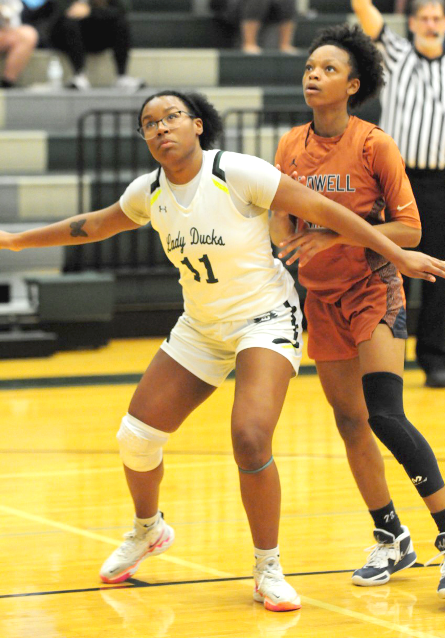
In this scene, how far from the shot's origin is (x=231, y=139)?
63.6 feet

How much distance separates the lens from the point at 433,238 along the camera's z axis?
496 inches

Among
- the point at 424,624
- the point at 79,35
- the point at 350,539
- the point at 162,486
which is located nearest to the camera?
the point at 424,624

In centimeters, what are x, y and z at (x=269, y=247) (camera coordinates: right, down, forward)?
(14, -22, 698)

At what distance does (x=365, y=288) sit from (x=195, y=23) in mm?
16050

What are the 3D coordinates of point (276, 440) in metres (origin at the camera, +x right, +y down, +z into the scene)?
(0.26, 0.59, 11.01)

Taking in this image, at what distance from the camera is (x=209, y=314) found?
6.88 metres

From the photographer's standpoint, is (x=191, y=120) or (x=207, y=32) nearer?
(x=191, y=120)

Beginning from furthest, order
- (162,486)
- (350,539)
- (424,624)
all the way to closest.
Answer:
(162,486)
(350,539)
(424,624)

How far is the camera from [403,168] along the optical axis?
698 cm

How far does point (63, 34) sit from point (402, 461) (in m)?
14.2

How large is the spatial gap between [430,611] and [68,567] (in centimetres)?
143

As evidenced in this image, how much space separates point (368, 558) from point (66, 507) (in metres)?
1.96

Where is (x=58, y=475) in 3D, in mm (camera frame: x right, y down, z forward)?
(-707, 678, 9812)

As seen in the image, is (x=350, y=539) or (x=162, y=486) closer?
(x=350, y=539)

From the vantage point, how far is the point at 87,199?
18172mm

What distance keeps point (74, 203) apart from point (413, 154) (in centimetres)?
635

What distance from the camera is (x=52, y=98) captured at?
20.0 metres

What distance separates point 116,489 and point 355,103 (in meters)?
2.67

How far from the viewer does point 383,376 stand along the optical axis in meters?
6.62

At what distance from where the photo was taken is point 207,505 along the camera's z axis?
8.87m

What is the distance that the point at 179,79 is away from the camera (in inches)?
848

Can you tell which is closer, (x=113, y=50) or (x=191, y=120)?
(x=191, y=120)
